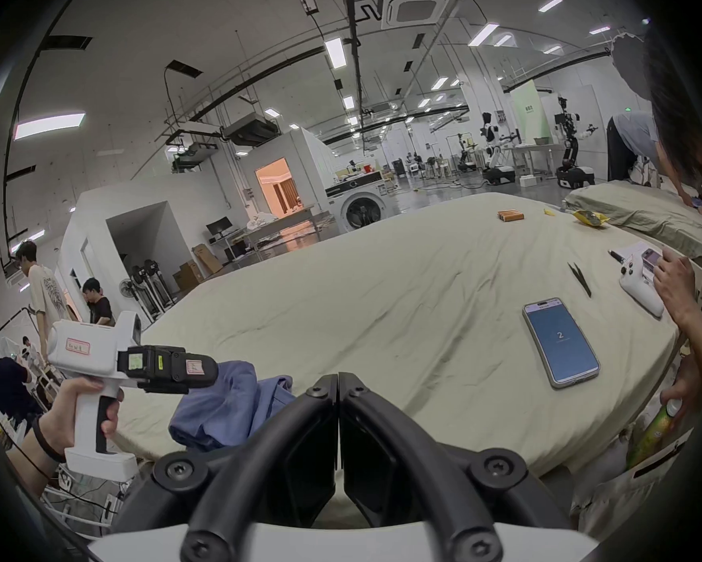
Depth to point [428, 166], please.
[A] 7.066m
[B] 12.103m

A

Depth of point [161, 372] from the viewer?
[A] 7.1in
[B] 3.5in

A

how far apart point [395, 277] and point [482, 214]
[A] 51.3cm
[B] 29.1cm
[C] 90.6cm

A

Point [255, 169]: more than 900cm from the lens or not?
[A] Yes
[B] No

B

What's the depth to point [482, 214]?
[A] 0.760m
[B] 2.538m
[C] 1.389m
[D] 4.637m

A

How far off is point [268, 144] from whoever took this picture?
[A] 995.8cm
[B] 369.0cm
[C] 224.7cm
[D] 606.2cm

D

